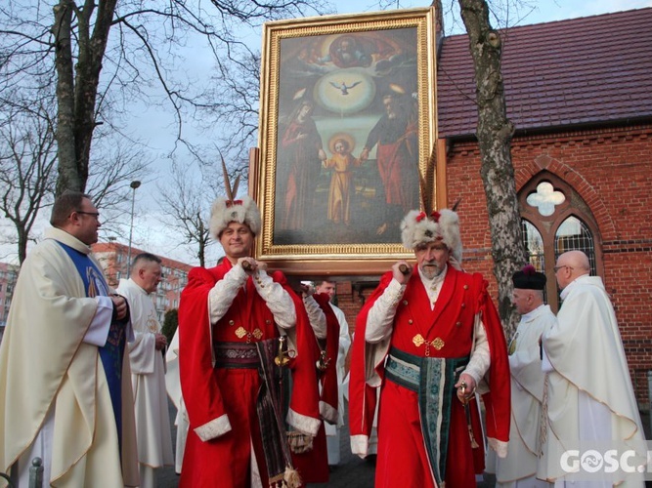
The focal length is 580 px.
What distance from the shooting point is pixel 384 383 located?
4.14m

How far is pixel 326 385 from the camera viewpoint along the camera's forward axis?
460cm

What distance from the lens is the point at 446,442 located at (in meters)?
3.82

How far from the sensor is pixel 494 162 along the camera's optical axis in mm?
6816

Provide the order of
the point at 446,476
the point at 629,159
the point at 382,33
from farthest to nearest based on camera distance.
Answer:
1. the point at 629,159
2. the point at 382,33
3. the point at 446,476

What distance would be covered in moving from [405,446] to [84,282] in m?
2.52

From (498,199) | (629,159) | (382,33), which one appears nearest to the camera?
(382,33)

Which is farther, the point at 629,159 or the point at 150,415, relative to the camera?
the point at 629,159

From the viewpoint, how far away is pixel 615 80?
45.5 ft

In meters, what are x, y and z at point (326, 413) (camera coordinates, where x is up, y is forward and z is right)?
(-1.31, 4.47, 0.00)

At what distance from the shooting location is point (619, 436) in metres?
4.87

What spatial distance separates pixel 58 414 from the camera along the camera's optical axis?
3.70 metres

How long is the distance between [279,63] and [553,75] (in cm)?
1148

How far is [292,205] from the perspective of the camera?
16.4 ft

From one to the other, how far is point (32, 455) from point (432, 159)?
140 inches

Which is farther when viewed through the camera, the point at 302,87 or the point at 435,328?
the point at 302,87

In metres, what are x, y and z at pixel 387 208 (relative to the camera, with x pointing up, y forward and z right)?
(0.30, 4.88, 0.52)

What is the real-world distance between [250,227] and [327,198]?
0.90 m

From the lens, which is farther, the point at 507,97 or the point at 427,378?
the point at 507,97

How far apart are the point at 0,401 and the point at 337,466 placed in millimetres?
5412

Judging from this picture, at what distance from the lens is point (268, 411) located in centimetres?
406

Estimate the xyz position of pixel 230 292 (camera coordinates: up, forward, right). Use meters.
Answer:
(-0.33, 3.93, -0.65)

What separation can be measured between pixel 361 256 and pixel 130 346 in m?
2.88
